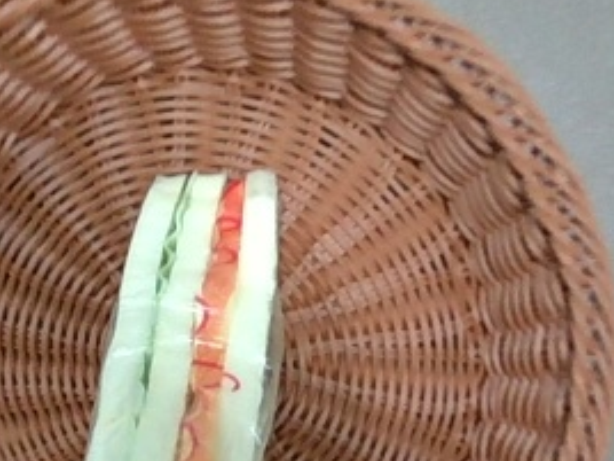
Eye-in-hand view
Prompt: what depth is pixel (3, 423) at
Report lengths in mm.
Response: 349 millimetres, roughly.

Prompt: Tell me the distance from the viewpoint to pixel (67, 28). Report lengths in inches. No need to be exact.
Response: It's 12 inches away.

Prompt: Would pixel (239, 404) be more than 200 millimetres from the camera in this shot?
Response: Yes.

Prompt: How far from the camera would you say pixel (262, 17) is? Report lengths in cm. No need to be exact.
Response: Its depth is about 32 centimetres.

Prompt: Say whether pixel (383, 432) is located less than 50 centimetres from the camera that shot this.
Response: Yes.

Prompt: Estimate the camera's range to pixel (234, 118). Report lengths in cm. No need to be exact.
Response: Somewhere near 34 centimetres.

